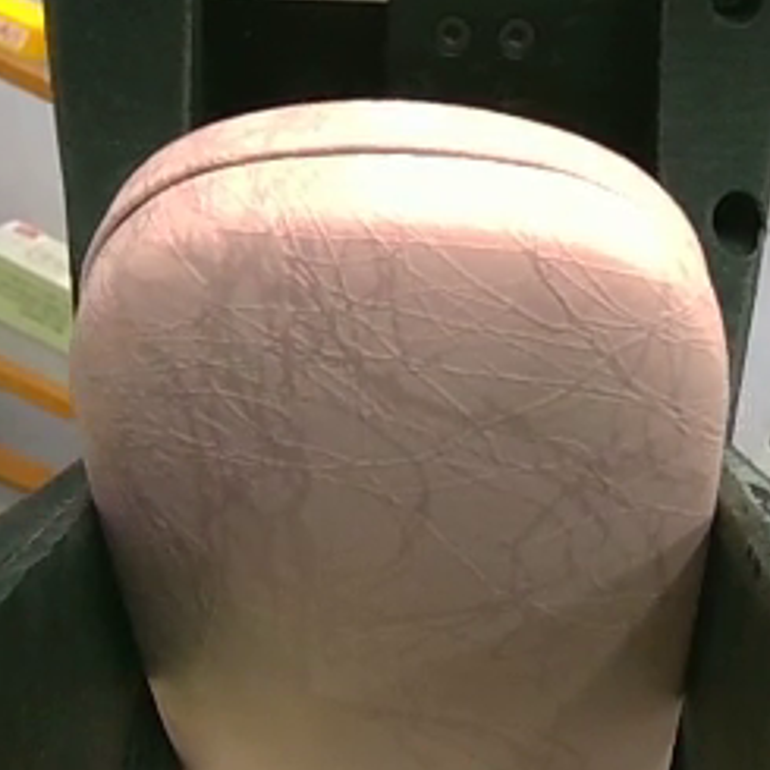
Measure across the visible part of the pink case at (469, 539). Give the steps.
Physical size ≈ 5.4 cm
Edges: (111, 539), (705, 539)
Size in the image = 705 − 111 = 594 px
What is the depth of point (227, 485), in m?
0.10
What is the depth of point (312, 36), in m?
0.19
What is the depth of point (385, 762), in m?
0.12
